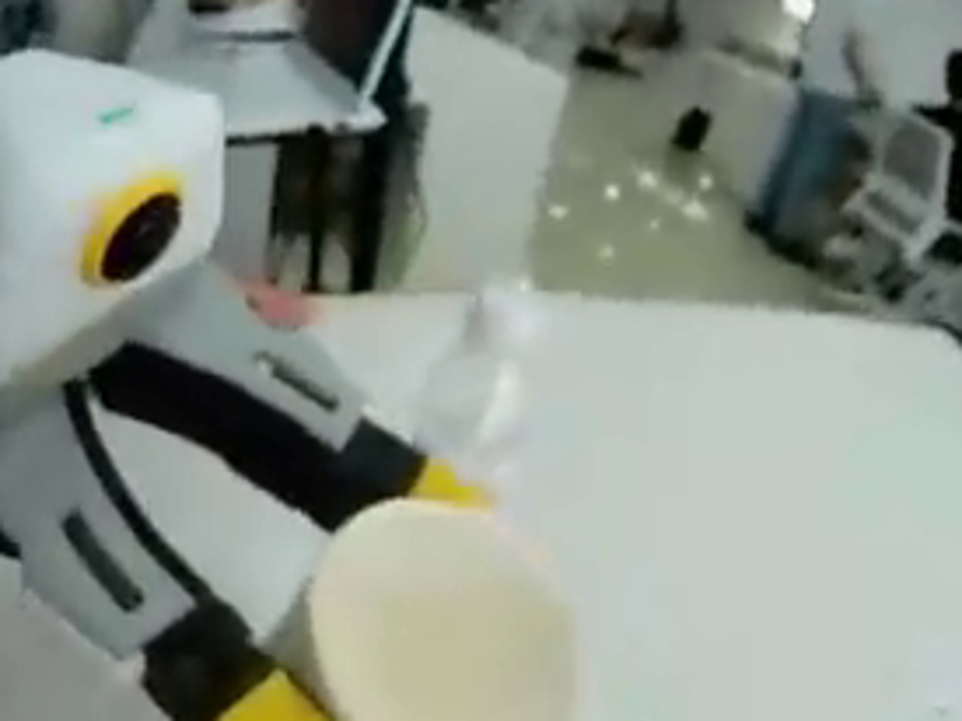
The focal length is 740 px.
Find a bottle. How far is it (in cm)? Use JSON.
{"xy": [470, 400], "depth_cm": 32.2}
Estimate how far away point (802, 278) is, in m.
3.205
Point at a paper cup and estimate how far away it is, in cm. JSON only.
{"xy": [432, 628], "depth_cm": 16.5}
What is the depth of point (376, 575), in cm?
16.3
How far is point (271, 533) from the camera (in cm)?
42.5
